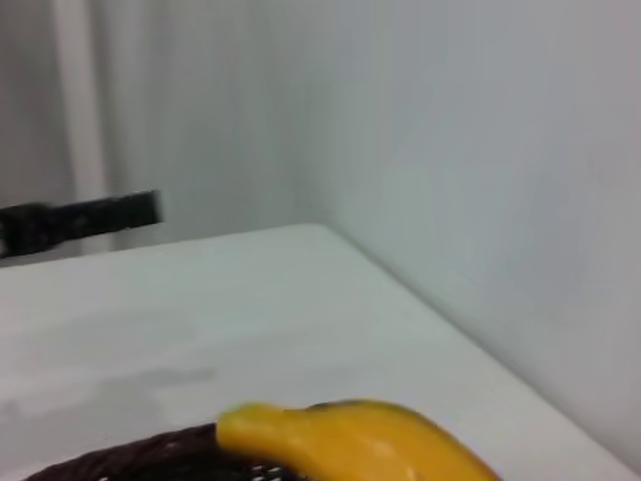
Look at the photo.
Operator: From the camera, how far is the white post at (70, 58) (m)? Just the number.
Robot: 1.301
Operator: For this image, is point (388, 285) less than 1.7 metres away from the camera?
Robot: Yes.
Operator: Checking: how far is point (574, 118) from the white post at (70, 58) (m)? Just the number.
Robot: 0.950
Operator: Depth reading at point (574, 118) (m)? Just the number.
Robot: 0.563
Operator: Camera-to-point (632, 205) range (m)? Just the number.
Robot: 0.531
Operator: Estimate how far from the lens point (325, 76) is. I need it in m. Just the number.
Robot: 0.875
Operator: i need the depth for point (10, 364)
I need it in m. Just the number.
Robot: 0.651
